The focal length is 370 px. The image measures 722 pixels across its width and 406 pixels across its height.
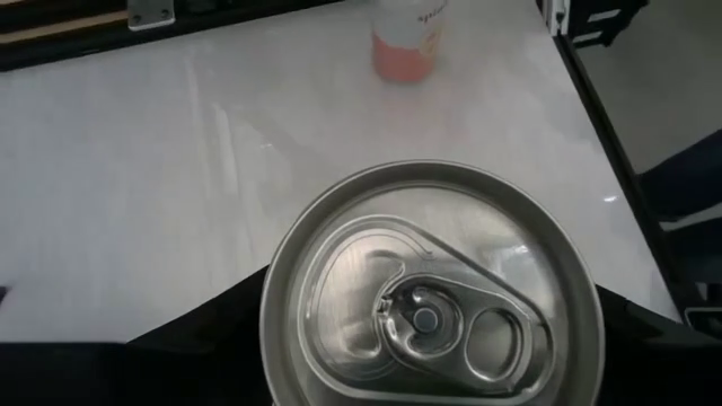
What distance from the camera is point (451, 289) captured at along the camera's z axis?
0.08 meters

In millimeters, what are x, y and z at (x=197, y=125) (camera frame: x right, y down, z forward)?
(-174, -85, 379)

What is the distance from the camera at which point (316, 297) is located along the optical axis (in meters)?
0.08

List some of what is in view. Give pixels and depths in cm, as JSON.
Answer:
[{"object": "green can", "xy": [430, 296], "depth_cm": 8.0}]

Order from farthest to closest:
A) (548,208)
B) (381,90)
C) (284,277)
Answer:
(381,90) → (548,208) → (284,277)

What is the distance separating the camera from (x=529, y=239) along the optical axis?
3.30 inches

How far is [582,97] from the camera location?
375 millimetres

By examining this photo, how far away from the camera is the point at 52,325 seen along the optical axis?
0.33 meters

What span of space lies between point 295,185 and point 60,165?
24.8 centimetres

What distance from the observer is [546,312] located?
0.08 meters

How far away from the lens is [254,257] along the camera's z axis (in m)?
0.34

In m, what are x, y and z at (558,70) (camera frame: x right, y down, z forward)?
(0.207, -0.145, 0.386)

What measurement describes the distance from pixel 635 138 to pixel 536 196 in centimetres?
103.6

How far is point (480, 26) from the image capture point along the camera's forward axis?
40.4 cm

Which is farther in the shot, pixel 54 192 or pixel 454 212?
pixel 54 192

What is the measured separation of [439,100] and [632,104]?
3.617 ft

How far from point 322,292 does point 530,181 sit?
0.32 m

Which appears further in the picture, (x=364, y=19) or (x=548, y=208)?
(x=364, y=19)
